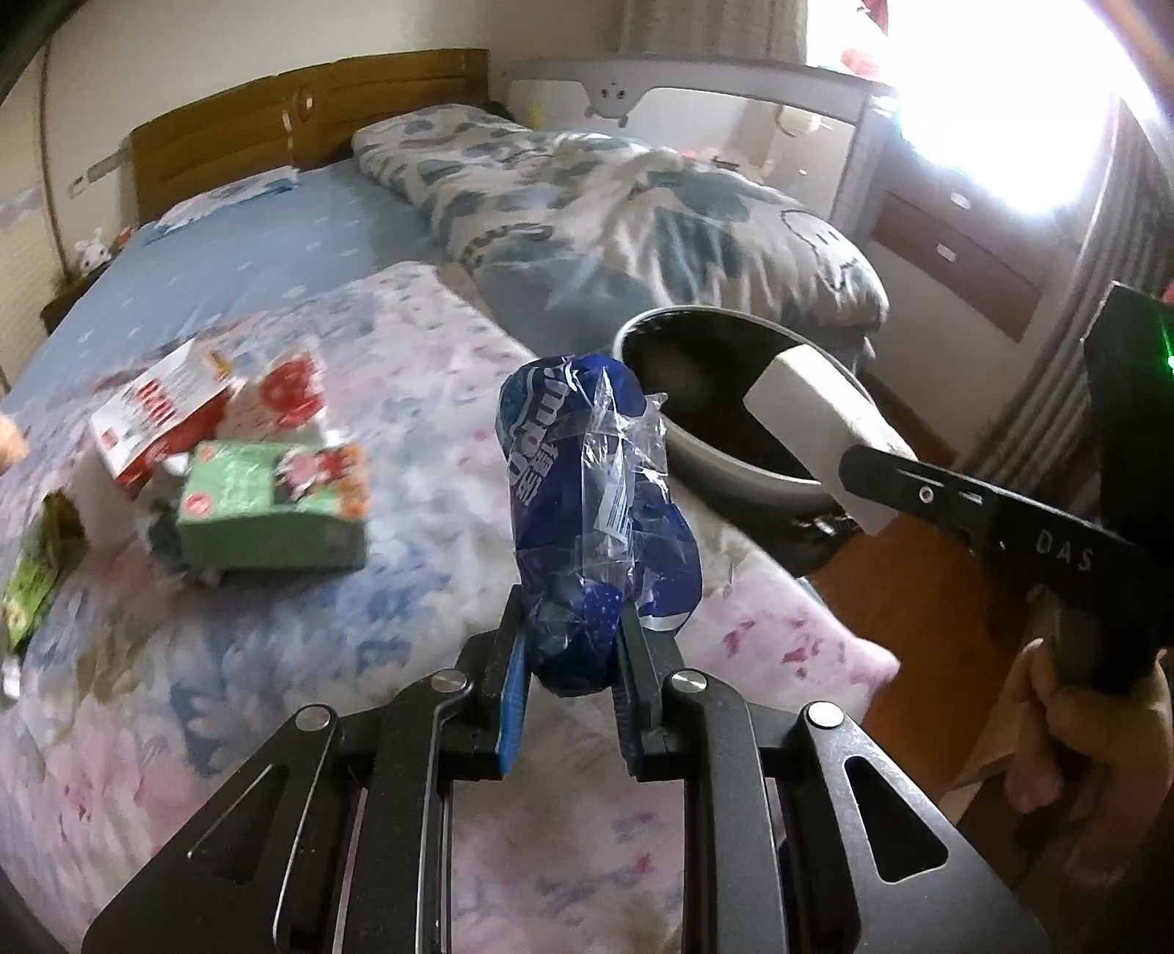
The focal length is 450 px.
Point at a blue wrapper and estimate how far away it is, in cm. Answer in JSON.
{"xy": [601, 534], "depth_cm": 10.2}
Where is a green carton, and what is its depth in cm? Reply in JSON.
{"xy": [254, 505], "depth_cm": 15.0}
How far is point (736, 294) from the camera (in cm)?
41.0
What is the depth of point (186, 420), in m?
0.172
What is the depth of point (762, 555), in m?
0.200
